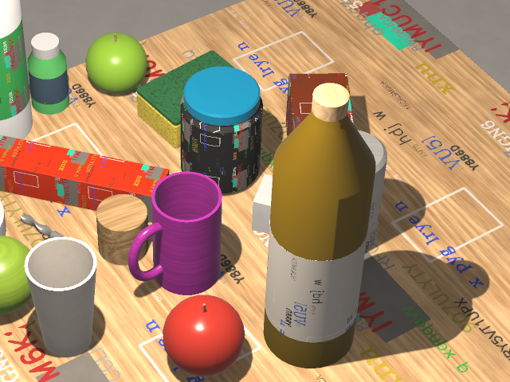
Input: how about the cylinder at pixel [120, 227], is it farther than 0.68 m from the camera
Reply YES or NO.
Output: YES
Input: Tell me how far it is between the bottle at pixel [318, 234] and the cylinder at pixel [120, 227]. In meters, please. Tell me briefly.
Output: 0.26 m or so.
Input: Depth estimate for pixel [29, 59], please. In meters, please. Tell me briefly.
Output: Looks like 1.59 m.
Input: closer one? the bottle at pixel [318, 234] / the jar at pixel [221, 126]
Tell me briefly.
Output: It looks like the bottle is nearer.
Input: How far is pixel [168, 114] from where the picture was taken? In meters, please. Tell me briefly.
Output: Maybe 1.57 m.
